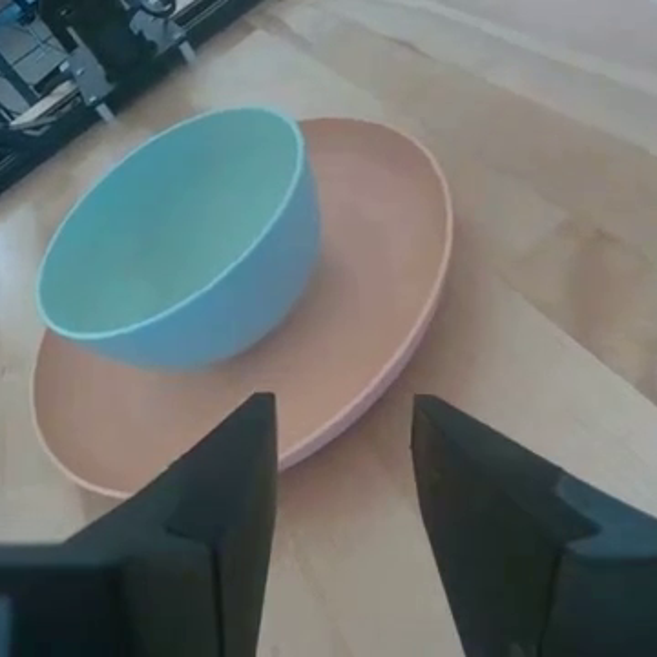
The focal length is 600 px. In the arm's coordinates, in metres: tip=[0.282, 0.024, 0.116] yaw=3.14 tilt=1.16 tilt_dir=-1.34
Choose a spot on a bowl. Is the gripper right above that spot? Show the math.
Bowl: pixel (183, 249)
Where the gripper would land: (515, 620)
Gap right in the image ≈ -0.129 m
Gap up in the image ≈ 0.209 m
Image right, in the arm's axes = (cos(yaw), sin(yaw)) = (cos(3.14), sin(3.14)) = (-1.000, 0.002)
Image up, in the arm's axes = (-sin(yaw), cos(yaw)) = (-0.002, -1.000)
Move = gap right · image right + gap up · image up = -0.129 · (-1.000, 0.002) + 0.209 · (-0.002, -1.000) = (0.129, -0.209) m
Goal = tip + move = (0.282, 0.024) + (0.129, -0.209) = (0.411, -0.185) m
Length of the move = √(0.129² + (-0.209)²) = 0.246 m
Lined up (within 0.02 m)? 0.246 ≥ 0.02, so no
